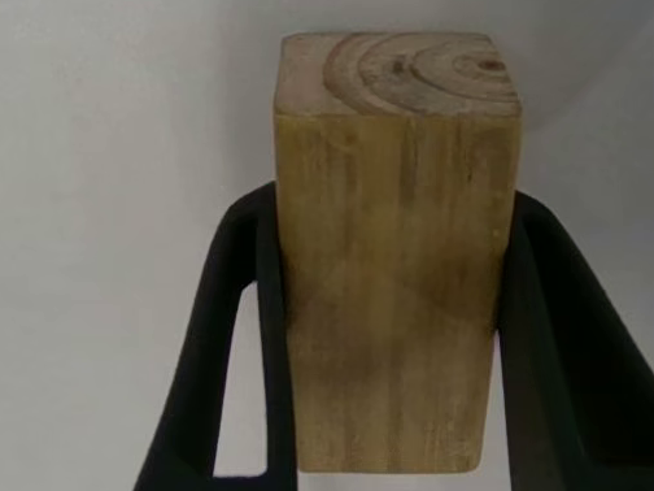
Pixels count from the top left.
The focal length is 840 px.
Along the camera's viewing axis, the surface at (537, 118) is 13.0 cm out.
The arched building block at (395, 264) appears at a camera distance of 10.2 cm.
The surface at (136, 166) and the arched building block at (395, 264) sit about 6.2 cm from each other.
